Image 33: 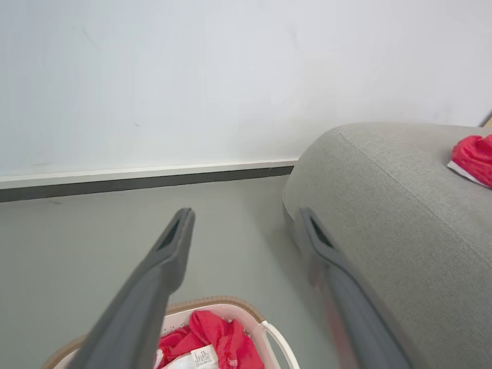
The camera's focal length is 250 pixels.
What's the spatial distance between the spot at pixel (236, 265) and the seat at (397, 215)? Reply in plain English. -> A string stretched from the spot at pixel (236, 265) to the seat at (397, 215) would measure 14.1 inches.
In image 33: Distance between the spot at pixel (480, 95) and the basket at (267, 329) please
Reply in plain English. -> A string stretched from the spot at pixel (480, 95) to the basket at (267, 329) would measure 57.4 inches.
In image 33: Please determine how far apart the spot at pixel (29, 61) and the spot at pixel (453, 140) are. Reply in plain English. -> A straight line from the spot at pixel (29, 61) to the spot at pixel (453, 140) would be 33.0 inches long.
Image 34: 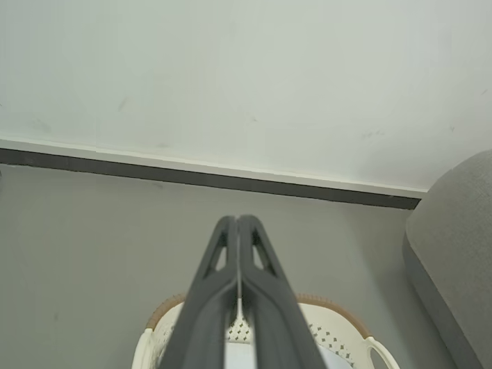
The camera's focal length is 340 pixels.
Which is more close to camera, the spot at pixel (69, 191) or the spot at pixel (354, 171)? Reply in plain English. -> From the camera's viewpoint, the closer of the spot at pixel (69, 191) and the spot at pixel (354, 171) is the spot at pixel (69, 191).
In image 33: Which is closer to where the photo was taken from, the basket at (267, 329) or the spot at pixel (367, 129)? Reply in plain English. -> Between the basket at (267, 329) and the spot at pixel (367, 129), the one that comes first in depth is the basket at (267, 329).
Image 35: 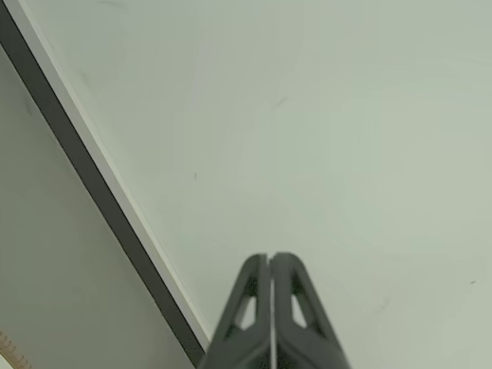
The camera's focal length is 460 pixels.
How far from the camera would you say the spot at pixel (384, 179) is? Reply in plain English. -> As far as I can tell, the spot at pixel (384, 179) is 28.8 inches from the camera.
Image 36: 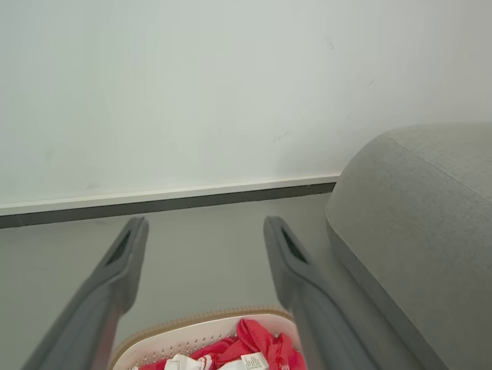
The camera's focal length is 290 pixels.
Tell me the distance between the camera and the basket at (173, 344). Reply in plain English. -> The z-distance from the camera to the basket at (173, 344) is 15.3 inches.
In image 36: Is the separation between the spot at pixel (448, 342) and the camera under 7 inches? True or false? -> false
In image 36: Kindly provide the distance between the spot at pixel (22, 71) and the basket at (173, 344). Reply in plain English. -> The basket at (173, 344) lies at a distance from the spot at pixel (22, 71) of about 21.6 inches.
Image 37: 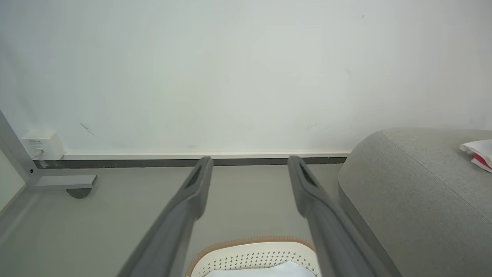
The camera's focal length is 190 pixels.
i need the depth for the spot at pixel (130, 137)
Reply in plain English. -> The camera sees the spot at pixel (130, 137) at a depth of 26.8 inches.
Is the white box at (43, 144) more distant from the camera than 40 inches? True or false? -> false
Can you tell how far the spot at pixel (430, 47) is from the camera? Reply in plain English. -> In this image, the depth of the spot at pixel (430, 47) is roughly 25.7 inches.
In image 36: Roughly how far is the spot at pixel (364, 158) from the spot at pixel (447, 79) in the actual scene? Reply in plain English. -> Measured point to point, the spot at pixel (364, 158) and the spot at pixel (447, 79) are 19.8 inches apart.
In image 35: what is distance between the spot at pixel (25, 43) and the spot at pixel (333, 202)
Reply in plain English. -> Going straight from the spot at pixel (25, 43) to the spot at pixel (333, 202) covers 21.0 inches.
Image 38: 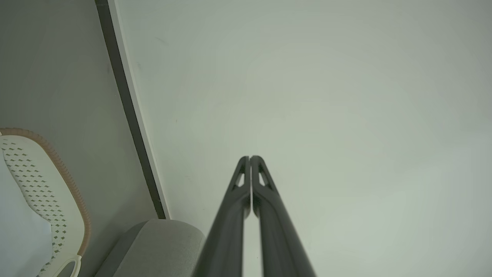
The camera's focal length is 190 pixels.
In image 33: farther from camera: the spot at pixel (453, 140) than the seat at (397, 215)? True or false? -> true
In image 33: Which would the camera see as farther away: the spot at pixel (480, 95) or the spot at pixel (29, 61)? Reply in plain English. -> Of the spot at pixel (480, 95) and the spot at pixel (29, 61), the more remote from the camera is the spot at pixel (480, 95).
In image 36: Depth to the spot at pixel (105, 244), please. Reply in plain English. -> Relative to the camera, the spot at pixel (105, 244) sits at a depth of 25.7 inches.
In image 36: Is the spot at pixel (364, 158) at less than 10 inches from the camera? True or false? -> false
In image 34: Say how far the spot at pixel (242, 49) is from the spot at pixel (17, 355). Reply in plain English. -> The Euclidean distance from the spot at pixel (242, 49) to the spot at pixel (17, 355) measures 25.3 inches.
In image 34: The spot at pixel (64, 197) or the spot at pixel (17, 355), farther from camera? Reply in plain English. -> Checking the spot at pixel (64, 197) against the spot at pixel (17, 355), the farther from the camera turns out to be the spot at pixel (64, 197).
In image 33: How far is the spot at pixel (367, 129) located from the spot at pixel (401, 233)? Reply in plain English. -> The spot at pixel (401, 233) lies at a distance from the spot at pixel (367, 129) of about 9.3 inches.
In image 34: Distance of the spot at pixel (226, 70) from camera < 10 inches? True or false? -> false
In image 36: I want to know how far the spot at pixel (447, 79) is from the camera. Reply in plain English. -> The spot at pixel (447, 79) lies at roughly 35.7 inches from the camera.
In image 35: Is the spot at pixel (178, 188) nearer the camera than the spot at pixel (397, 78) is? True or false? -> false
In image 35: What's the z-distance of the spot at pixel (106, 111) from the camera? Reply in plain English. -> The distance from the camera to the spot at pixel (106, 111) is 29.9 inches.
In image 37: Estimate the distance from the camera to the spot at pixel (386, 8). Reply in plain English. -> Measured from the camera, the spot at pixel (386, 8) is 22.1 inches away.
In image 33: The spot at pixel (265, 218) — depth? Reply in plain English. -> The z-distance from the camera to the spot at pixel (265, 218) is 29.2 inches.
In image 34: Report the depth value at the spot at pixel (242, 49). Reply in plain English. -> From the lens, the spot at pixel (242, 49) is about 26.5 inches away.
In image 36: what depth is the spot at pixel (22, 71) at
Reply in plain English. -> The spot at pixel (22, 71) lies at roughly 18.9 inches from the camera.
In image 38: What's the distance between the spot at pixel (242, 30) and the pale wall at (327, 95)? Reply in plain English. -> As the crow flies, the spot at pixel (242, 30) to the pale wall at (327, 95) is 14.4 inches.
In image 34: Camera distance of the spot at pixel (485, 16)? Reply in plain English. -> From where the picture was taken, the spot at pixel (485, 16) is about 26.8 inches away.
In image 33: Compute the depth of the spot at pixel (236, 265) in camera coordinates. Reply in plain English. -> As far as I can tell, the spot at pixel (236, 265) is 23.4 inches from the camera.
